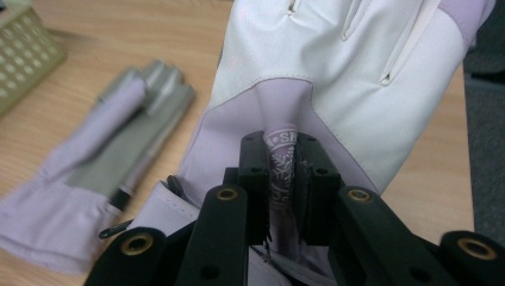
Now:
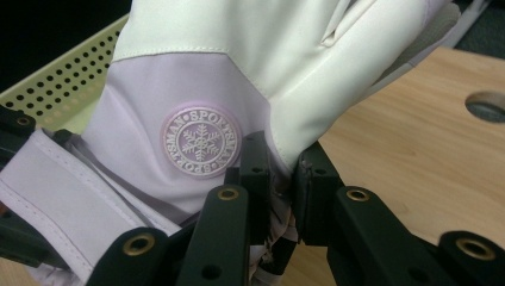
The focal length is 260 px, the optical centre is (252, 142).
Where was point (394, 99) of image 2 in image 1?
[199, 43]
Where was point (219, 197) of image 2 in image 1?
on the gripper
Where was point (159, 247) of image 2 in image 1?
on the gripper
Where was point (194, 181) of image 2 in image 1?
out of view
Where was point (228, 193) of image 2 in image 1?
on the gripper
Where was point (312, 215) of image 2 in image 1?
on the gripper
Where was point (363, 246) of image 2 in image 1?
on the gripper
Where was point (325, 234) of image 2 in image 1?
on the gripper
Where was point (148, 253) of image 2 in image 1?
on the gripper
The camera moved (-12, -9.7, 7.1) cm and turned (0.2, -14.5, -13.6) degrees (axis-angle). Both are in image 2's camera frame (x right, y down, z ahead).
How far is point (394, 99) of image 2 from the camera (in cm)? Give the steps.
Same point in image 1: (199, 43)
Lens distortion: small
With the camera's turn undone = (199, 43) rotated by (-0.2, 14.5, 13.6) degrees = (289, 43)
Shift in x = 289 - 394 = -105 px
Pixels from centre = 289 - 252 = 37 px
Depth = (focal length · move right - pixels from centre · move ahead) / shift = (260 · (-12) - 37 · 7.1) / (-105) = (-3120 - 262.7) / (-105) = -3382.7 / (-105) = 32.2 cm
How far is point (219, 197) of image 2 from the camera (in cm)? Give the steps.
Same point in image 1: it moves with the camera, so can't triangulate
Estimated depth ≈ 6.9 cm
